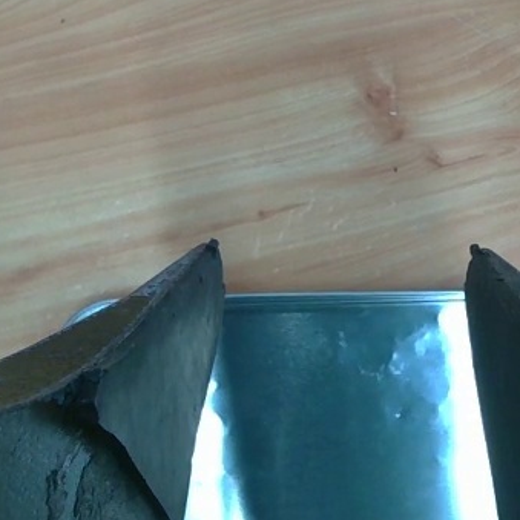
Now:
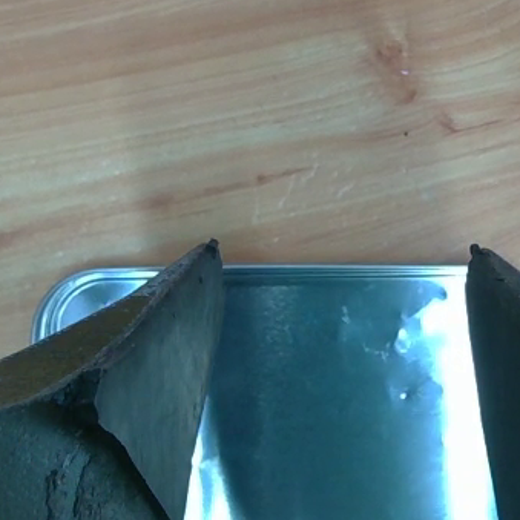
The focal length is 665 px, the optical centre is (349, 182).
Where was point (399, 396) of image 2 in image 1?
[394, 415]
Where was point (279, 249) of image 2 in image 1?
[280, 278]
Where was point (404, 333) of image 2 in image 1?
[397, 356]
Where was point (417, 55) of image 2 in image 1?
[405, 97]
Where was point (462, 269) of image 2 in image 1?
[451, 292]
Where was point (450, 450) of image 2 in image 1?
[443, 466]
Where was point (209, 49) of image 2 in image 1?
[213, 97]
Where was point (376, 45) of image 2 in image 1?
[366, 88]
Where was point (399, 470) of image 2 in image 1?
[396, 486]
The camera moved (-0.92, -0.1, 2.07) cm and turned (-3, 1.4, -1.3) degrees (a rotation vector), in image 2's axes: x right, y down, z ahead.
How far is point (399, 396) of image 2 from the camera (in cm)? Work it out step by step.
Match in image 1: (394, 415)
Lens distortion: small
Without the rotation = (394, 415) rotated by (3, -1.4, 1.3) degrees = (372, 377)
Disparity in x = 372 - 399 = -27 px
Pixels from centre = 372 - 349 = 23 px
Depth = (focal length · move right - pixels from centre · move ahead) / disparity = (665 · (-0.92) - 23 · 2.07) / (-27) = (-611.8 - 47.61) / (-27) = -659.41 / (-27) = 24.4 cm
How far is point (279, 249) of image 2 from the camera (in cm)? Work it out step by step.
Match in image 1: (280, 278)
Lens distortion: small
Without the rotation = (280, 278) rotated by (3, -1.4, 1.3) degrees = (262, 241)
Disparity in x = 262 - 279 = -17 px
Pixels from centre = 262 - 349 = -87 px
Depth = (focal length · move right - pixels from centre · move ahead) / disparity = (665 · (-0.92) - (-87) · 2.07) / (-17) = (-611.8 - (-180.09)) / (-17) = -431.71 / (-17) = 25.4 cm
